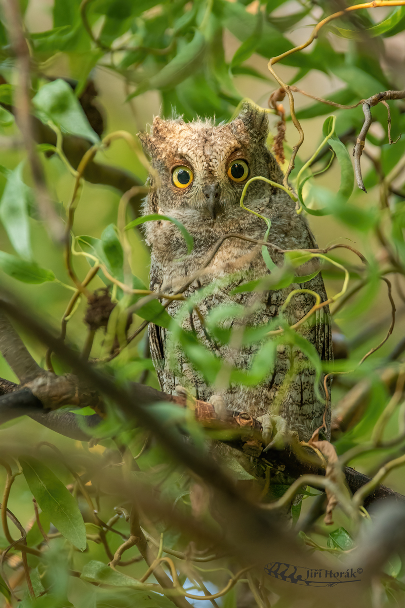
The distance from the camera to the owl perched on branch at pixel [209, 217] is 47.6 centimeters.
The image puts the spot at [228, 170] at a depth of 46.8 centimeters.
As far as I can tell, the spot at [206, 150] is 46.4 centimeters from the camera.
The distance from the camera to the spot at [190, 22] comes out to 43.6 centimeters.
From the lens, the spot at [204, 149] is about 46.5 centimeters away.
